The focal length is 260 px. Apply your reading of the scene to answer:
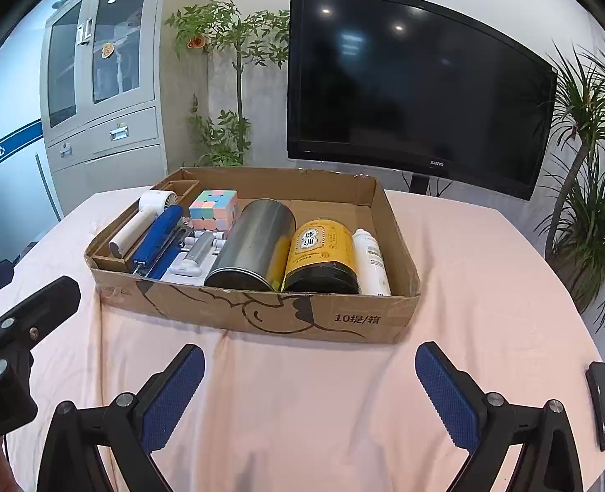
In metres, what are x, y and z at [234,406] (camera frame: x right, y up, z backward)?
(-0.069, -0.159, -0.212)

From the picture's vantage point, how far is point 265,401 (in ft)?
0.721

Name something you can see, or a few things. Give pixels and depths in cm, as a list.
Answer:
- white handheld fan (139, 223): 37.2 cm
- steel can (255, 246): 30.6 cm
- white bottle (370, 262): 31.8 cm
- shallow cardboard box (267, 310): 26.0 cm
- yellow jar (323, 256): 28.9 cm
- pastel cube (214, 208): 38.2 cm

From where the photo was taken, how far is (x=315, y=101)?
80.5 centimetres

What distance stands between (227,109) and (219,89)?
4.50 inches

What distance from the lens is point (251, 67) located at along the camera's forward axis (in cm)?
94.2

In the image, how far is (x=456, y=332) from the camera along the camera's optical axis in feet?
0.959

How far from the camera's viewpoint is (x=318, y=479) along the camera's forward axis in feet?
0.504

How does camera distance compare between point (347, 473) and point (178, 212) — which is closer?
point (347, 473)

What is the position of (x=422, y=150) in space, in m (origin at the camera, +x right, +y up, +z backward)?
(0.448, 0.371, -0.845)

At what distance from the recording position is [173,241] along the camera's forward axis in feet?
1.212

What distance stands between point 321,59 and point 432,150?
0.524 meters

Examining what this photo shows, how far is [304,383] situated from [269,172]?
0.442 metres

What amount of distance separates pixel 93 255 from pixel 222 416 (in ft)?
0.959

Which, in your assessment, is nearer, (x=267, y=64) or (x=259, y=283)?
(x=259, y=283)

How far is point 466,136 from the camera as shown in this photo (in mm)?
766

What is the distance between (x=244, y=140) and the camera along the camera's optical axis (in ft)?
3.754

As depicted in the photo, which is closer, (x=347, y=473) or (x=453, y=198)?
(x=347, y=473)
